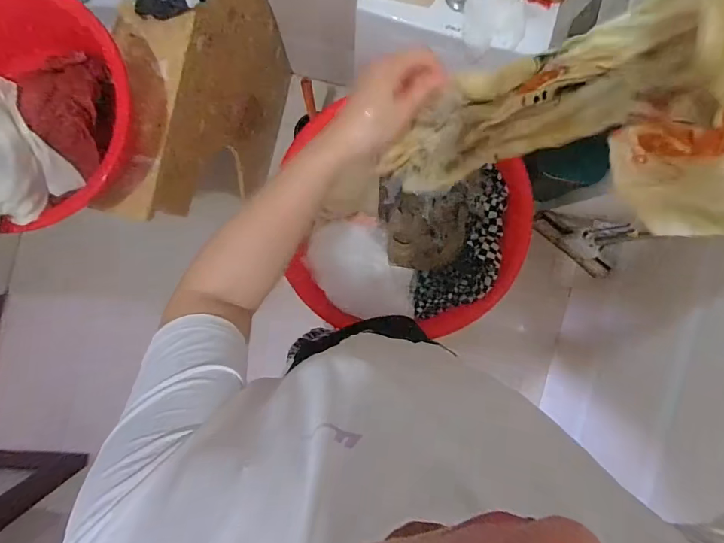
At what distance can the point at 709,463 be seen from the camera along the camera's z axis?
2.966 feet

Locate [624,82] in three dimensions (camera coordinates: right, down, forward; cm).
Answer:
(16.5, -11.9, 27.0)

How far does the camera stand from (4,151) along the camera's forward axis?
1.721 ft

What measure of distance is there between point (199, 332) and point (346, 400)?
0.131 metres

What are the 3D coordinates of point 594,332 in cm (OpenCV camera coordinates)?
(77.0, 20.3, 142.0)

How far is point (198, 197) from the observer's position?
35.17 inches

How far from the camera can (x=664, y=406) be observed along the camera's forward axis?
1.013 metres

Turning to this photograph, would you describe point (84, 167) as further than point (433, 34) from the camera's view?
No

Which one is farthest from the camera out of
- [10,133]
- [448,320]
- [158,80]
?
[448,320]

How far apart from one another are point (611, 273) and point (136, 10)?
1.377 meters

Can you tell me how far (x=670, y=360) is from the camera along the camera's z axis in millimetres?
1026

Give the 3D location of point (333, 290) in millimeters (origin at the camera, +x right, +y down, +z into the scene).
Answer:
(-61, 41, 922)

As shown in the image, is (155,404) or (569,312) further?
(569,312)

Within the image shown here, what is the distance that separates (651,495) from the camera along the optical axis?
0.975 metres

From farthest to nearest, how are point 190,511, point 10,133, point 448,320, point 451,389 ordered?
1. point 448,320
2. point 10,133
3. point 451,389
4. point 190,511

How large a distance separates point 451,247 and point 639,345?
0.770m

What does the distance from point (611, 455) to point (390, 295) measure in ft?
2.446

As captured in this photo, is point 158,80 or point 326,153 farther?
point 158,80

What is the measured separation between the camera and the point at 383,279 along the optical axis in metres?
0.877

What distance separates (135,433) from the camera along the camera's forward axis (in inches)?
10.45

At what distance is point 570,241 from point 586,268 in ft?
0.571

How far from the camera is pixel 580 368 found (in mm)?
1473

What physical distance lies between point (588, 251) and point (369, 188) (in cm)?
75.6
